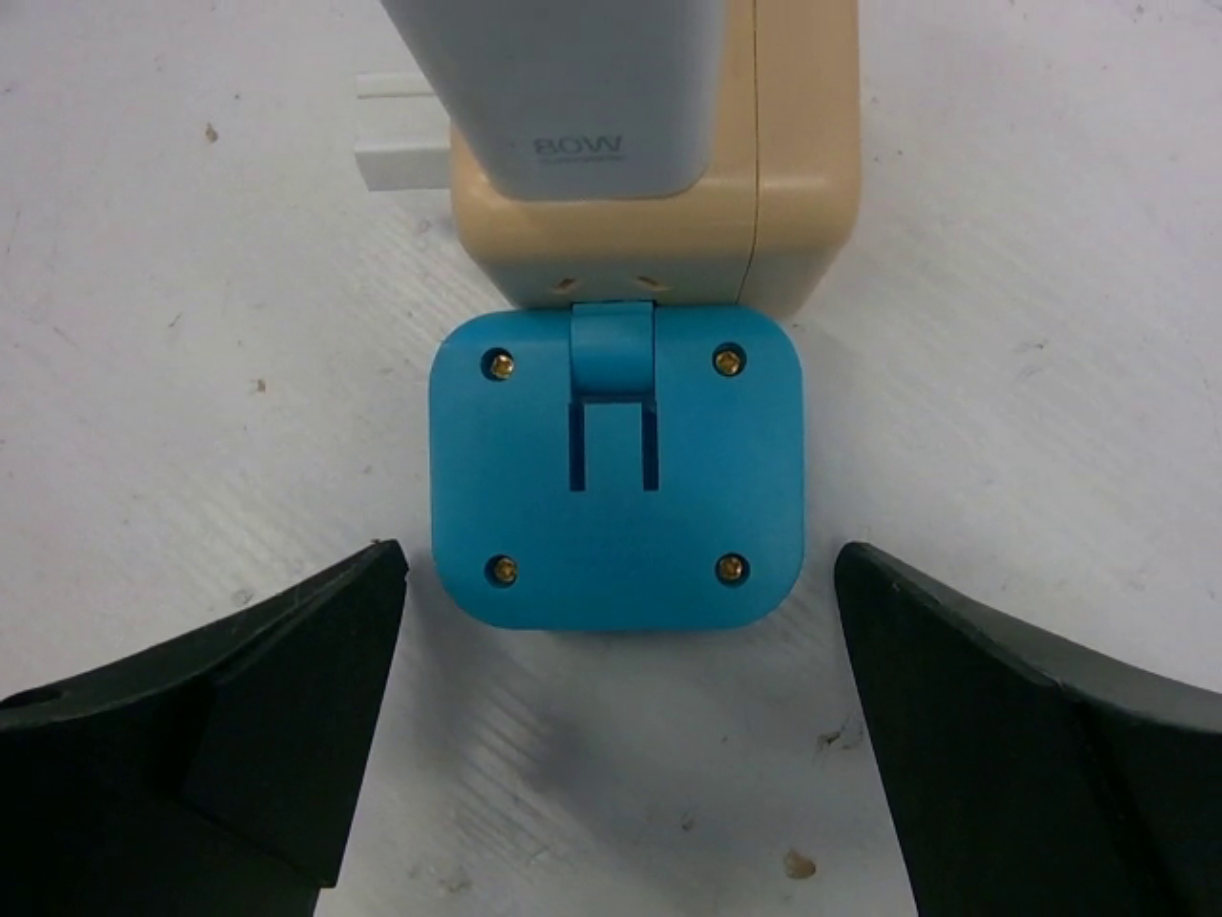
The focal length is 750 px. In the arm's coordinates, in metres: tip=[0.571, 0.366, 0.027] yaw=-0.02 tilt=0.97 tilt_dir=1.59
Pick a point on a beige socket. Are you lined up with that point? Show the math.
Beige socket: pixel (757, 230)
Where the gripper would land, going straight down: (619, 560)
Error right in the picture ≈ 0.021 m
Error up in the picture ≈ 0.045 m
Picture right, in the arm's axes = (cos(yaw), sin(yaw)) = (cos(-0.02), sin(-0.02)) = (1.000, -0.020)
Picture up, in the arm's axes = (-sin(yaw), cos(yaw)) = (0.020, 1.000)
Move = error right × picture right + error up × picture up = 0.021 × (1.000, -0.020) + 0.045 × (0.020, 1.000) = (0.022, 0.045) m
Target = tip + move = (0.571, 0.366) + (0.022, 0.045) = (0.593, 0.411) m
Length of the move = √(0.022² + 0.045²) = 0.050 m
Lined up (within 0.02 m)? 0.050 ≥ 0.02, so no
